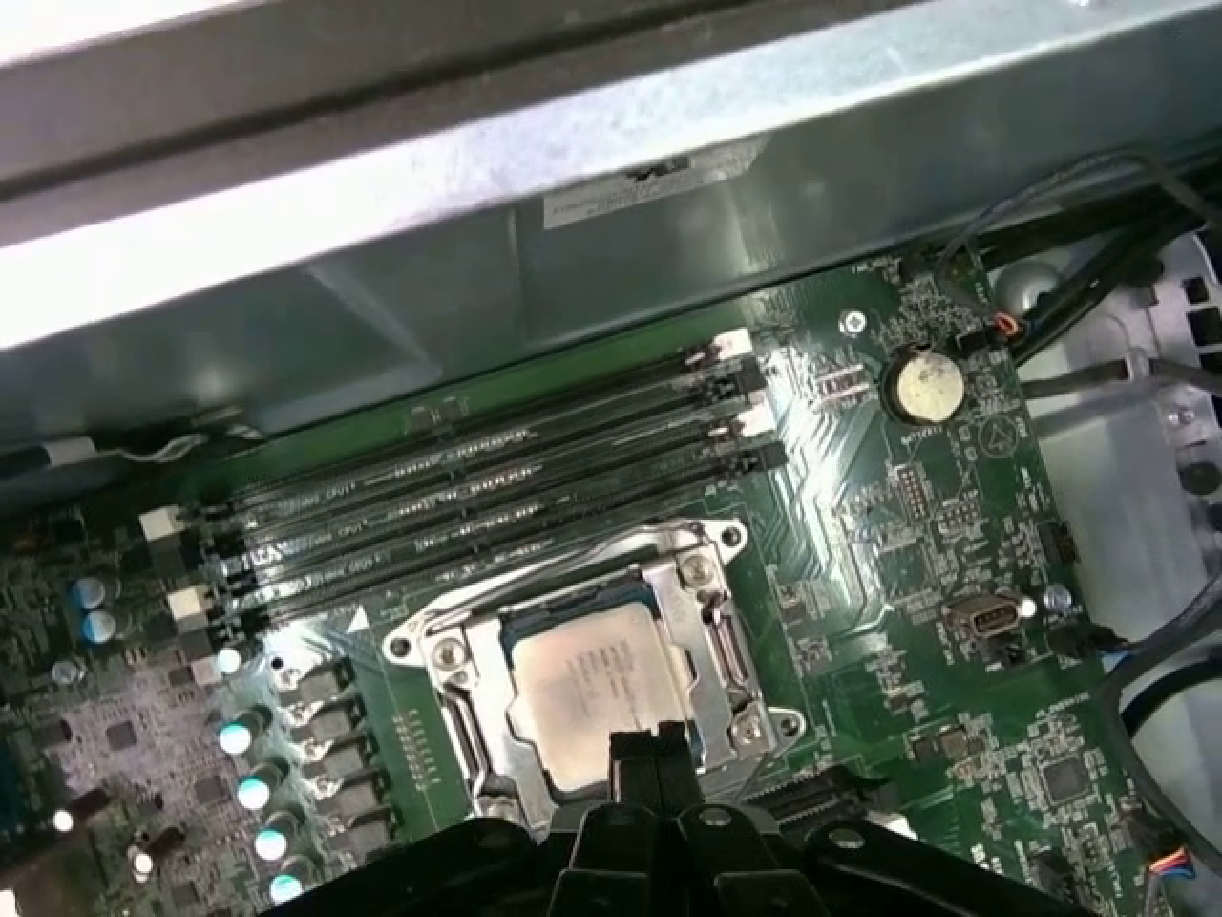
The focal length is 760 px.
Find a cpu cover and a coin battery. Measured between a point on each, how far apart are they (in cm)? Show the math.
Cpu cover: pixel (724, 627), depth ≈ 20.4 cm
Coin battery: pixel (927, 388), depth ≈ 21.1 cm
Difference in the image plane ≈ 8.7 cm
Depth difference = 21.1 - 20.4 = 0.7 cm
Total distance = √(difference in the image plane² + depth difference²) = √(8.7² + 0.7²) = 8.7 cm
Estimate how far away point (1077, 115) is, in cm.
13.9
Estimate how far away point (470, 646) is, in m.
0.200
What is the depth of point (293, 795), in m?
0.199
